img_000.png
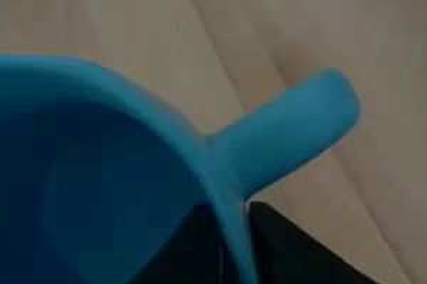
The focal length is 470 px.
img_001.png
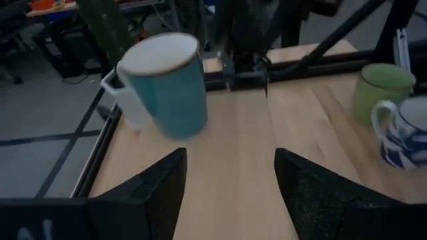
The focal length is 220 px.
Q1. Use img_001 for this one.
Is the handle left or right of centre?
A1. Right

